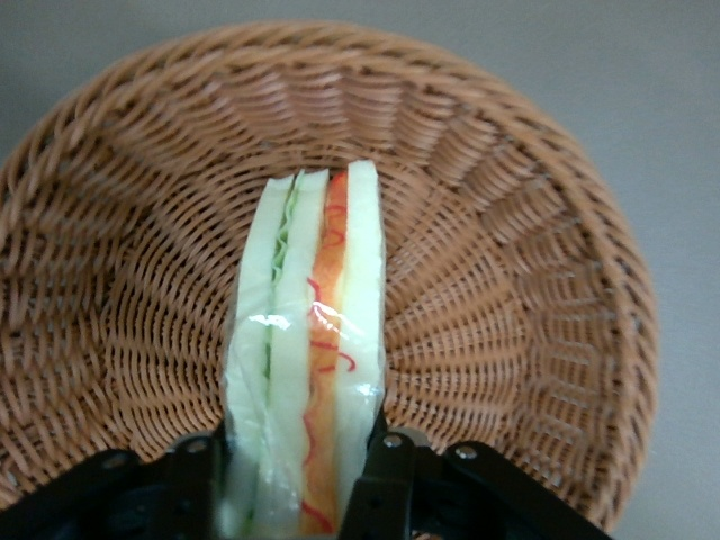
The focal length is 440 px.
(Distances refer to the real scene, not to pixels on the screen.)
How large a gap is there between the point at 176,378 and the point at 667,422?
268mm

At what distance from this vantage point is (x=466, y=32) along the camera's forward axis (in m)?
0.207

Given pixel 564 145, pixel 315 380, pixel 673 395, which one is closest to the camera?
pixel 315 380

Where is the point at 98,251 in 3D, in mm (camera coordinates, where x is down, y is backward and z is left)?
(-11, -204, 125)

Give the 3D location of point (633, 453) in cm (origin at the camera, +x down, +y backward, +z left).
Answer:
(7.6, -18.5, -11.6)

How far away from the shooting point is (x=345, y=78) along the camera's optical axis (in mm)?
165

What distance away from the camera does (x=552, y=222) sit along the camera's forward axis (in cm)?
18.0

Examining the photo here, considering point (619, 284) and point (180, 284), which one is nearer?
point (619, 284)

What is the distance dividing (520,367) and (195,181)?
187mm

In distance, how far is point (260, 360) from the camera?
0.434 feet

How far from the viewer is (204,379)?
226mm

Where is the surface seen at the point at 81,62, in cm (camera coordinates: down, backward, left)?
(-10.2, -20.8, 13.5)

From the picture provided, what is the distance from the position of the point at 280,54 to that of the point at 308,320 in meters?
0.096

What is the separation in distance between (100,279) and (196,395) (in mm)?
75

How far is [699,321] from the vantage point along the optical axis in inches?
9.10

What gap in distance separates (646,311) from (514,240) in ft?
0.198

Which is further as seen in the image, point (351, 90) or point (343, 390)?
point (351, 90)

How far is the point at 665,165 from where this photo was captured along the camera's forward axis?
0.217m

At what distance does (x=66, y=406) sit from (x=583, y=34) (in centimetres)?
30.7

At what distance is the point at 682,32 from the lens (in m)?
0.207

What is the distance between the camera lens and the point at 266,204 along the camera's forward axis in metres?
0.159

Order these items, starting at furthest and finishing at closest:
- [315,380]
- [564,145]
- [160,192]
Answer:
[160,192] → [564,145] → [315,380]

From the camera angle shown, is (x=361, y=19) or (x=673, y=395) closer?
(x=361, y=19)
